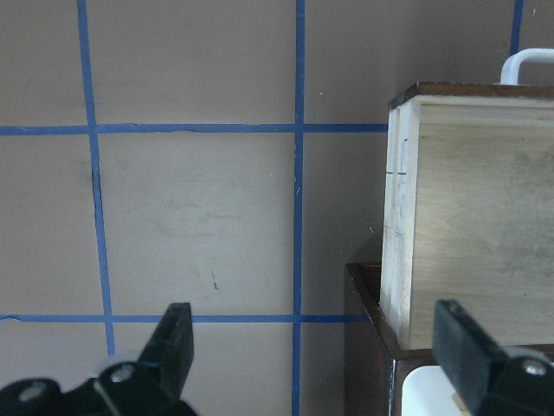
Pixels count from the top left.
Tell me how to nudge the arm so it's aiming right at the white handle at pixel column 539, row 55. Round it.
19 centimetres to the right, then 12 centimetres up

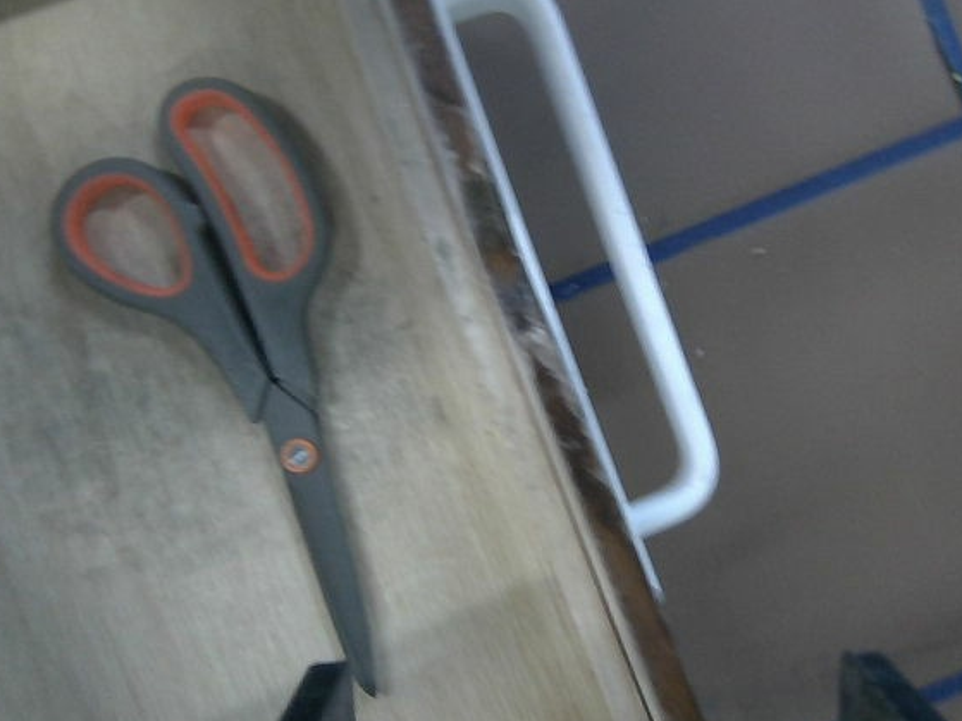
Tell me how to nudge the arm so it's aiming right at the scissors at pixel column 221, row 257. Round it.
11 centimetres to the left, then 9 centimetres up

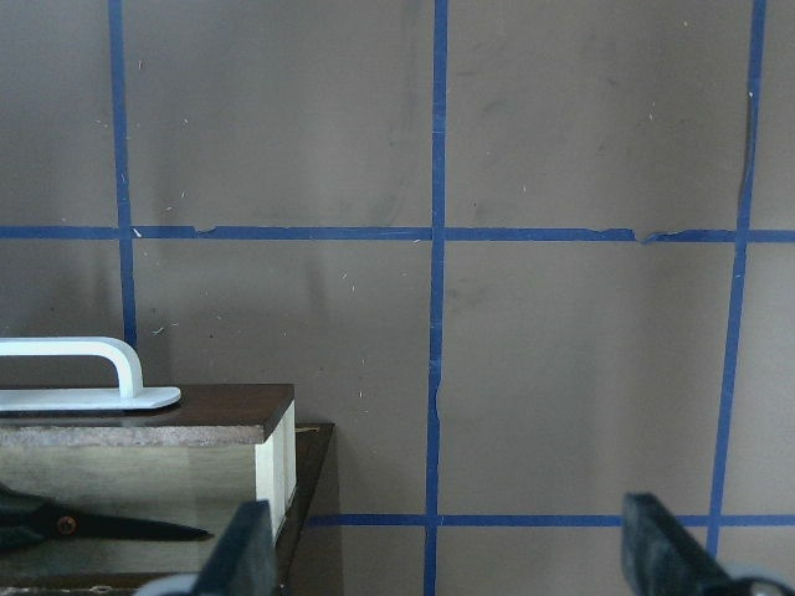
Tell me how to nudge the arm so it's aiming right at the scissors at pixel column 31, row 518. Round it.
23 centimetres to the left, then 9 centimetres down

